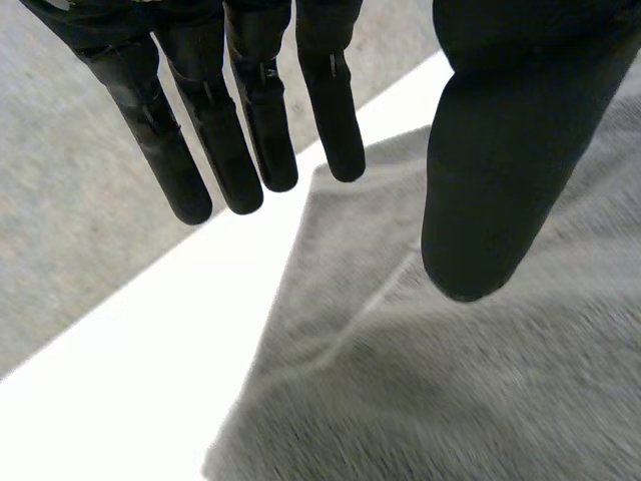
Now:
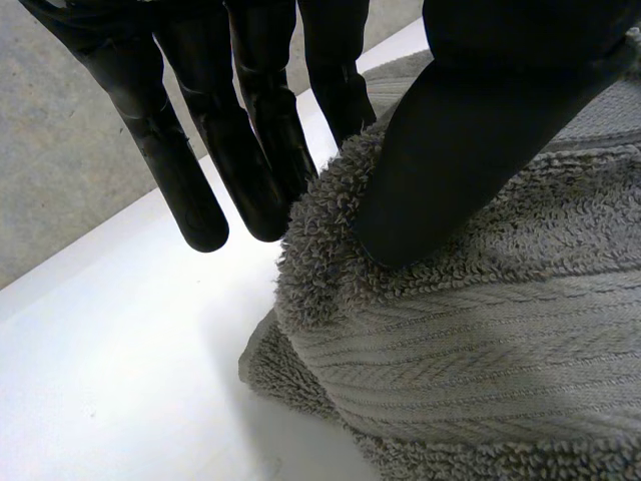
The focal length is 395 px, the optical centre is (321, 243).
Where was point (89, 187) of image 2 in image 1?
[74, 297]
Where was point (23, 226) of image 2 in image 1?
[7, 343]
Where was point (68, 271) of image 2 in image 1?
[51, 388]
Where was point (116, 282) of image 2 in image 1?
[98, 403]
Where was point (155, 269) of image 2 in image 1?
[137, 387]
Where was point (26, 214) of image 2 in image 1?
[10, 331]
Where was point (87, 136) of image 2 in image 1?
[71, 248]
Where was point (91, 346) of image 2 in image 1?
out of view
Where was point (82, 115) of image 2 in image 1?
[66, 230]
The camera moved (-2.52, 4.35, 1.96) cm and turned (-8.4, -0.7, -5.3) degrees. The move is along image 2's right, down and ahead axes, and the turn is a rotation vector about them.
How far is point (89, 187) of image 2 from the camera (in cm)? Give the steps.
In image 1: (74, 297)
Lens distortion: small
Without the rotation = (74, 297) rotated by (8.4, 0.7, 5.3) degrees = (81, 216)
Disparity in y = 216 - 187 = 29 px
Pixels from centre = 216 - 243 = -27 px
Depth = (focal length * move down - pixels from centre * move ahead) / disparity = (395 * 4.35 - (-27) * 1.96) / 29 = (1718.25 - (-52.92)) / 29 = 1771.17 / 29 = 61.1 cm
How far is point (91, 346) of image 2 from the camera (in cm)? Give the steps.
In image 1: out of view, so can't triangulate
Depth ~ 33.2 cm
